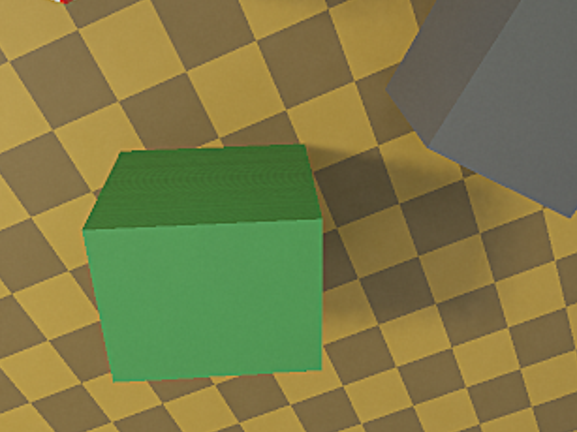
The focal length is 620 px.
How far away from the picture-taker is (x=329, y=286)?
226mm

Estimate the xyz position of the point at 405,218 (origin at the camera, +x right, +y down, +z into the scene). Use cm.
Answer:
(4.0, 0.1, 21.5)

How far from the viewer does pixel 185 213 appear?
0.16 metres

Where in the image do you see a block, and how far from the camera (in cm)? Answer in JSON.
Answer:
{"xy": [207, 263], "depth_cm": 15.7}

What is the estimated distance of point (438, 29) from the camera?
0.17 m

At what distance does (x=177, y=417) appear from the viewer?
0.25m

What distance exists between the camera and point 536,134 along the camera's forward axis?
5.84 inches

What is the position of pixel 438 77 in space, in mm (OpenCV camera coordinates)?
(38, -35, 159)

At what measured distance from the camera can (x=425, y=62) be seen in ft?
0.56

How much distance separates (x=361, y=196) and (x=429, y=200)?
0.02 meters

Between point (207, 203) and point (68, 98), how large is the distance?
62 mm

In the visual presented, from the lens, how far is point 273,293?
0.533 ft

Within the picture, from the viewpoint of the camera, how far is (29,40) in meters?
0.18
